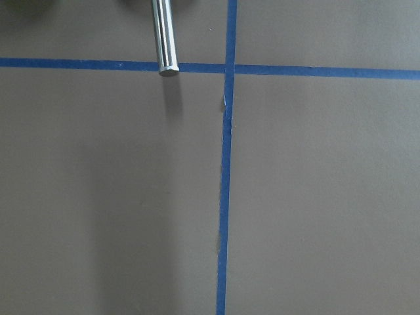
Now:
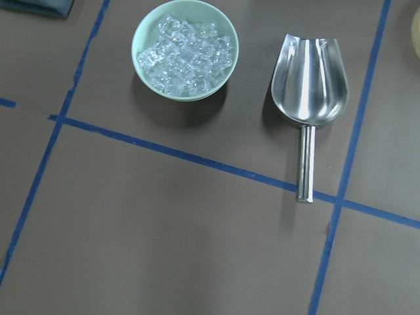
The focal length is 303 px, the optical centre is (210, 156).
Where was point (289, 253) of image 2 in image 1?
[185, 144]
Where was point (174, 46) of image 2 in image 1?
out of view
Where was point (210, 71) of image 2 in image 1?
out of view
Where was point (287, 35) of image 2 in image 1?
out of view
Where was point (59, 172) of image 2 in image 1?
out of view
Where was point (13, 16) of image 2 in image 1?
out of view
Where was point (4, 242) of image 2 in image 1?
out of view
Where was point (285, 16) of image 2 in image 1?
out of view
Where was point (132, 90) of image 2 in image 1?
out of view
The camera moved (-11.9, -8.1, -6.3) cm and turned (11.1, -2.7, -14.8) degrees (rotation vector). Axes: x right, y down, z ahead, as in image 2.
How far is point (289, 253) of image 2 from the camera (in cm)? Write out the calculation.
In image 1: (185, 144)
Lens distortion: small
With the camera's turn undone = (185, 144) rotated by (-11.1, 2.7, 14.8) degrees = (195, 198)
Disparity in x = 195 - 289 = -94 px
Pixels from centre = 195 - 210 = -15 px
Depth = (focal length × move right - pixels from centre × move ahead) / disparity = (303 × (-11.9) - (-15) × (-6.3)) / (-94) = (-3605.7 - 94.5) / (-94) = -3700.2 / (-94) = 39.4 cm
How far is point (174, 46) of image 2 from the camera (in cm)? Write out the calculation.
In image 1: out of view, so can't triangulate
Depth by eye ≈ 41.2 cm
